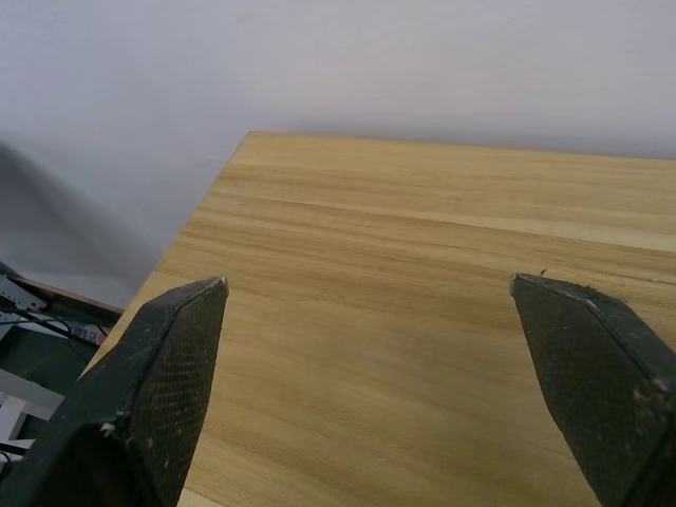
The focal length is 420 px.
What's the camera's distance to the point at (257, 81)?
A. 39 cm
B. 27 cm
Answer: B
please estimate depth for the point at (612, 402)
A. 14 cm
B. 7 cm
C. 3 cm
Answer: B
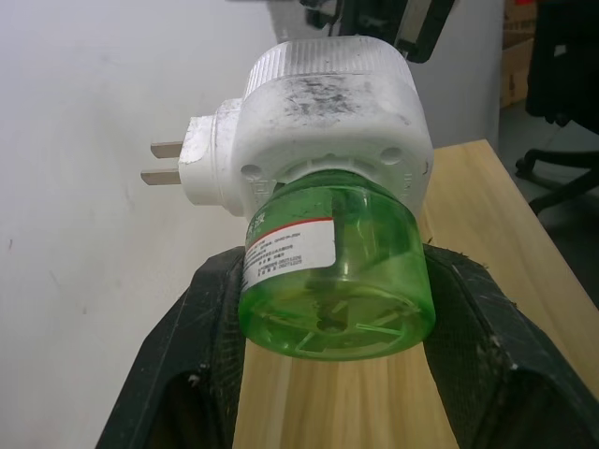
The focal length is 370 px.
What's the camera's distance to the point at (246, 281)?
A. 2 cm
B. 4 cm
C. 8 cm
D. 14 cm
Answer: C
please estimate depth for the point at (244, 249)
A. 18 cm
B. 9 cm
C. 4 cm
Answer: B
